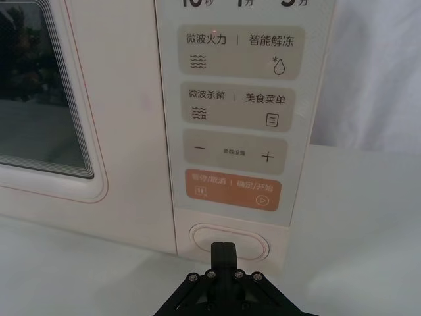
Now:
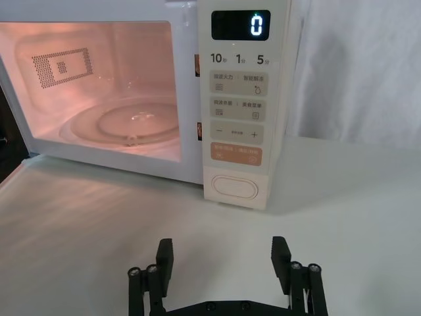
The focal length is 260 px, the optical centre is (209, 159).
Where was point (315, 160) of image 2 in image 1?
[335, 178]
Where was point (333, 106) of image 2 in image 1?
[346, 104]
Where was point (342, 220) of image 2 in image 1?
[403, 287]
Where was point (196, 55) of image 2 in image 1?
out of view
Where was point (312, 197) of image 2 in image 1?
[344, 242]
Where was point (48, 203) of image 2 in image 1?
out of view
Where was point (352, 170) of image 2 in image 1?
[389, 193]
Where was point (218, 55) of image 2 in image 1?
out of view
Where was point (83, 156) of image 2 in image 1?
out of view
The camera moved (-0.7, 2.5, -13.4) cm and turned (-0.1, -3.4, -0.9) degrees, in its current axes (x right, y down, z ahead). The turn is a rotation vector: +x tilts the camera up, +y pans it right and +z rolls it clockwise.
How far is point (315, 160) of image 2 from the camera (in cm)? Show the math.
Same point in image 1: (335, 178)
Lens distortion: small
Without the rotation = (335, 178) rotated by (0.1, 3.4, 0.9) degrees = (354, 180)
Parallax in x = 354 - 315 = 39 px
Pixels from centre = 354 - 209 = 145 px
Depth = (focal length × move right - pixels from centre × move ahead) / parallax = (260 × (-0.7) - 145 × (-13.4)) / 39 = (-182 - (-1943)) / 39 = 1761 / 39 = 45.2 cm
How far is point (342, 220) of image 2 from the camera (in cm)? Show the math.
Same point in image 1: (403, 287)
Lens distortion: small
Without the rotation = (403, 287) rotated by (0.1, 3.4, 0.9) degrees = (426, 296)
Parallax in x = 426 - 342 = 84 px
Pixels from centre = 426 - 209 = 217 px
Depth = (focal length × move right - pixels from centre × move ahead) / parallax = (260 × (-0.7) - 217 × (-13.4)) / 84 = (-182 - (-2907.8)) / 84 = 2725.8 / 84 = 32.5 cm
